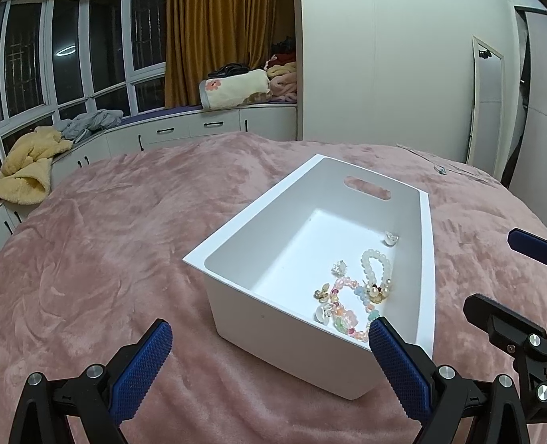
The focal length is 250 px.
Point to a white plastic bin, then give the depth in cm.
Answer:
(226, 253), 19.7 cm

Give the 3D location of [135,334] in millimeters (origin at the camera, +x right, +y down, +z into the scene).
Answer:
(-150, 117, 213)

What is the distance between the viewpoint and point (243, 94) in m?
1.41

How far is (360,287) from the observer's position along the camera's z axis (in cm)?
28.5

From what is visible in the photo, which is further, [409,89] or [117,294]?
[409,89]

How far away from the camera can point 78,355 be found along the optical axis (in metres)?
0.19

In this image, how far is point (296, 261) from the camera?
319 millimetres

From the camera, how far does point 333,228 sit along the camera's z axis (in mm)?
389

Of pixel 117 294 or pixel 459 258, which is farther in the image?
pixel 459 258

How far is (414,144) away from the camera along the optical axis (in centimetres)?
131.6

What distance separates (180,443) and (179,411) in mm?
30

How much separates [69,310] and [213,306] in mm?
262

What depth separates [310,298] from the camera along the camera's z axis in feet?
0.89

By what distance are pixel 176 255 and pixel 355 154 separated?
61.6 centimetres

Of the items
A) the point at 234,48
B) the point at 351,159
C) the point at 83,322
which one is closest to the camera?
the point at 83,322

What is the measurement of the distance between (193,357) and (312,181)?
27.8 cm

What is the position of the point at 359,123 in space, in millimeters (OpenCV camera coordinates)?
(481, -565, 1244)

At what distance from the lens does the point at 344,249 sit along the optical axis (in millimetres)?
346

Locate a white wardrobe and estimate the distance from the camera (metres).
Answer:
[386, 57], 1.021 metres

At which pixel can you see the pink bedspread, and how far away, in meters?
(126, 237), 0.380 meters
